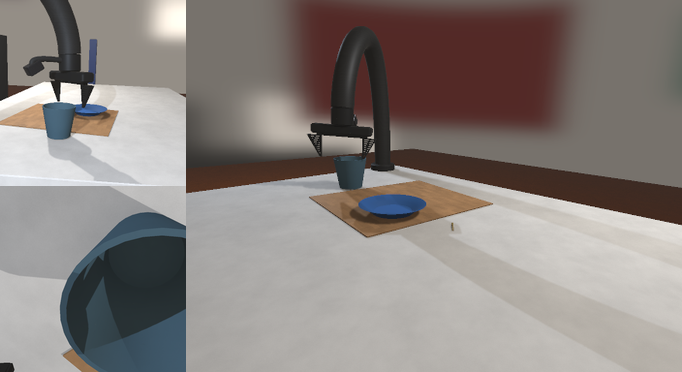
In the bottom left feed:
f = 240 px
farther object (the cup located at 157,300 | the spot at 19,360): The spot at 19,360
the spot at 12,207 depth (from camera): 181 mm
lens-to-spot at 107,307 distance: 160 mm
